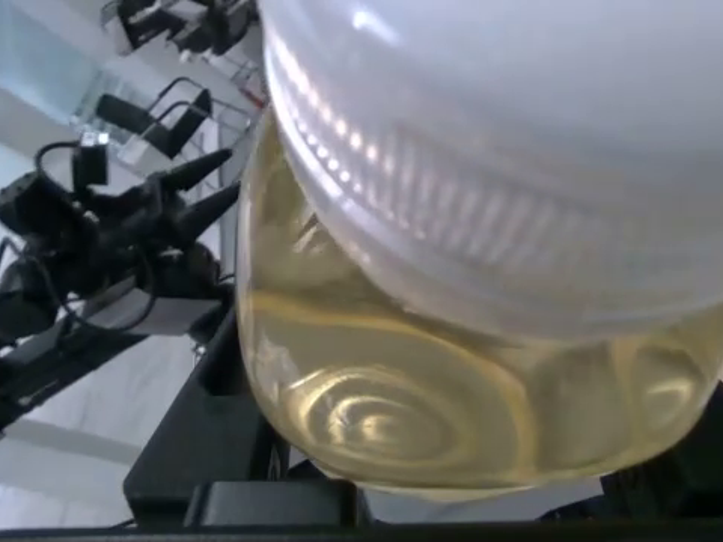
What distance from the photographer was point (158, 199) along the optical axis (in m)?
0.524

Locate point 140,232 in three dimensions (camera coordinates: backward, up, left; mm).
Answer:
(-522, 40, 229)

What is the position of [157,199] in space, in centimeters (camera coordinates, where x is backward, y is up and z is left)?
(-52.4, 7.5, 21.3)

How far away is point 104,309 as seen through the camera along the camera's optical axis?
0.539 metres

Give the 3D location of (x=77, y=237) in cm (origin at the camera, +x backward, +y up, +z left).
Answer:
(-51.5, 3.5, 29.0)

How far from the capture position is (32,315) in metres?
0.532

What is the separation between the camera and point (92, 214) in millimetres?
526

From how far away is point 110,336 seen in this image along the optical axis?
550 mm

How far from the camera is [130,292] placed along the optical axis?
535 millimetres

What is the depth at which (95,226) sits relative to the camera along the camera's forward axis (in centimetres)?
52.2

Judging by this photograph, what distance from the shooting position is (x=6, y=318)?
527mm

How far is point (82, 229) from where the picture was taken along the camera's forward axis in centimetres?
51.6
